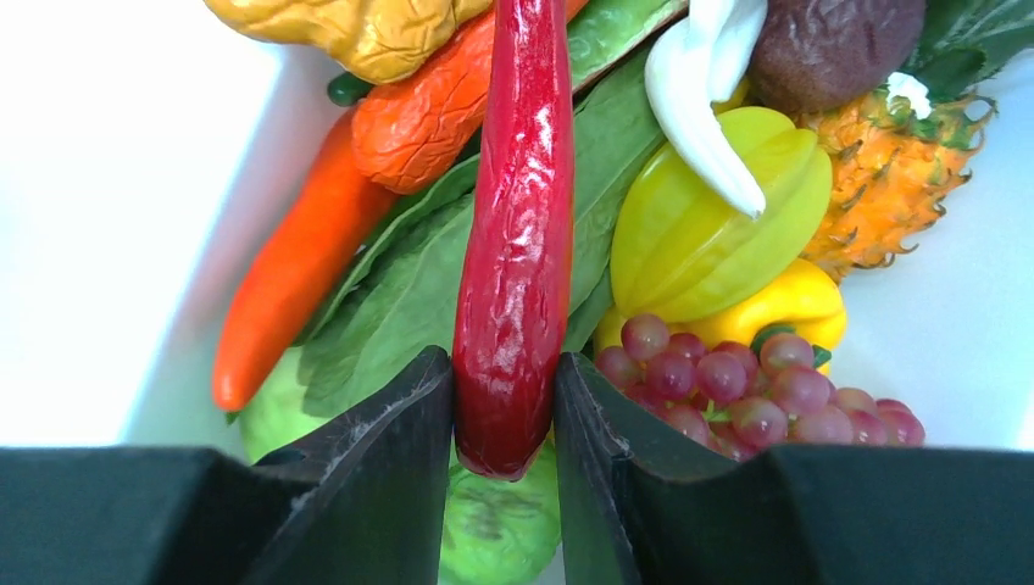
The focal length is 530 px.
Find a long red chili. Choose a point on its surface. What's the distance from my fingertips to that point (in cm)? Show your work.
Where the fingertips would meet: pixel (504, 354), depth: about 14.9 cm
Long red chili: pixel (515, 285), depth: about 12.3 cm
Ahead = object depth - fingertip depth = 12.3 - 14.9 = -2.6 cm
Right of the fingertips: about 0.3 cm
Down from the fingertips: about -1.9 cm
Total distance = sqrt(ahead^2 + right^2 + down^2) = sqrt((-2.6)^2 + 0.3^2 + (-1.9)^2) = 3.2 cm
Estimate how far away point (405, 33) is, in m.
0.150
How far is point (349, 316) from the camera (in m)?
0.192
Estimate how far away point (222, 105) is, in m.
0.151
